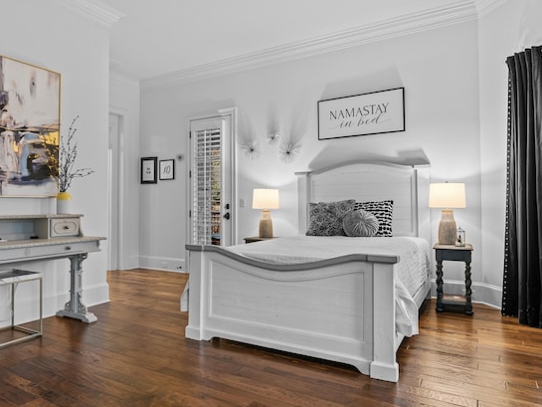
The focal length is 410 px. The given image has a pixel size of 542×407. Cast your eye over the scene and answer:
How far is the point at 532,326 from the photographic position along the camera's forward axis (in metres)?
3.17

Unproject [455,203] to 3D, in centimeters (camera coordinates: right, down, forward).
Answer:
(169, 0, 366)

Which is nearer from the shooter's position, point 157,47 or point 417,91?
point 417,91

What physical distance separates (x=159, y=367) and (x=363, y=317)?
4.01 ft

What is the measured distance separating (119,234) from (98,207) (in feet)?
6.80

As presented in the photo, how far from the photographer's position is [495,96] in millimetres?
3778

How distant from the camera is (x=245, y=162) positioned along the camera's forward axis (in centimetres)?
536

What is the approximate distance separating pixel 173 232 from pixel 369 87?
3.38 meters

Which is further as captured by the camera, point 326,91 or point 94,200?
point 326,91

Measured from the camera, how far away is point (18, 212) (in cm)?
337

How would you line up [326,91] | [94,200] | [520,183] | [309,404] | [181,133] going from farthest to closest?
[181,133] → [326,91] → [94,200] → [520,183] → [309,404]

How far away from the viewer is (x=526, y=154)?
3278 mm

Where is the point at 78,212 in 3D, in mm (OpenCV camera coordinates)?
(-1815, 84, 3865)

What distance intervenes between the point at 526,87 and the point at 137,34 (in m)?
4.00

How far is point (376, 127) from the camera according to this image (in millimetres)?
4475

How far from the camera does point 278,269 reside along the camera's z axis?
2549mm

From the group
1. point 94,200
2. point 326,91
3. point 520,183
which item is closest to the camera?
point 520,183

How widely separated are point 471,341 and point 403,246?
815 mm

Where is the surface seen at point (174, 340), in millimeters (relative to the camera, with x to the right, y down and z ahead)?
(-678, 966, 2875)

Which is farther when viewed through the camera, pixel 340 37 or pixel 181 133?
pixel 181 133

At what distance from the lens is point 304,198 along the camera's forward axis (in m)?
4.80

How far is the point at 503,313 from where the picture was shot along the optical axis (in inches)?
138

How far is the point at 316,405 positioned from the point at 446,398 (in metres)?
0.64
